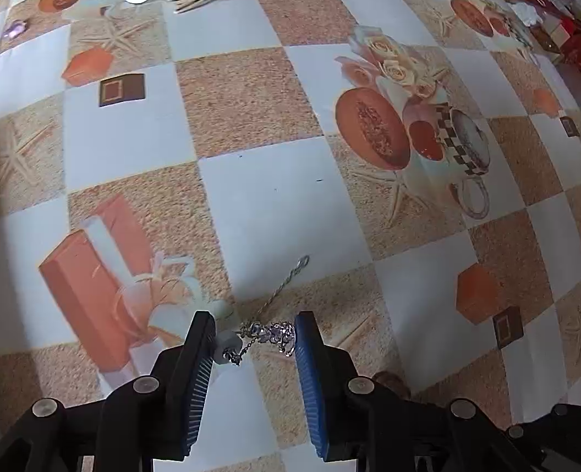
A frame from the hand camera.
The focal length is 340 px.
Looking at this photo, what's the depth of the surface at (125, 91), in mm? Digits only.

151

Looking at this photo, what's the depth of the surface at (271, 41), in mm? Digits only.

179

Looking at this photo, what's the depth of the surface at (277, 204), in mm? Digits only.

151

